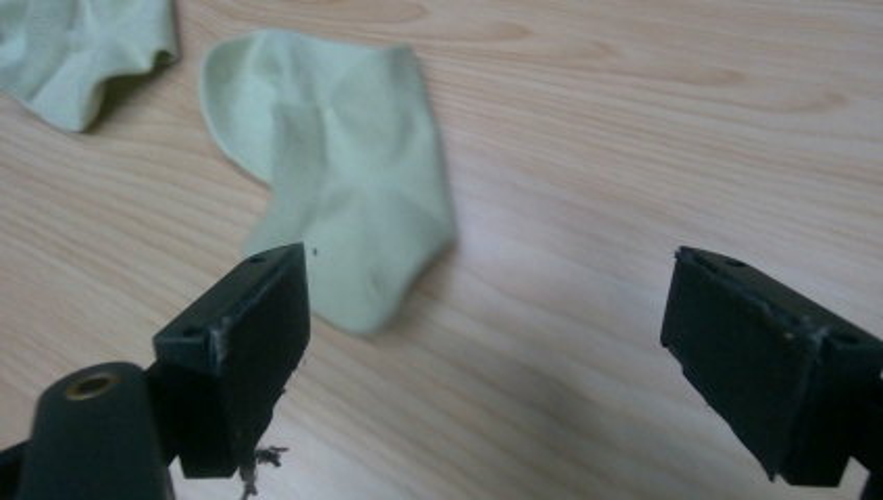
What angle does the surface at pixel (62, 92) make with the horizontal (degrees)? 9 deg
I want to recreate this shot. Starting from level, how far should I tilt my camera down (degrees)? 65 deg
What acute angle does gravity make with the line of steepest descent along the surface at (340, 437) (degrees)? 90 deg
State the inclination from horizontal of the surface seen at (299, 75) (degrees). 0 deg
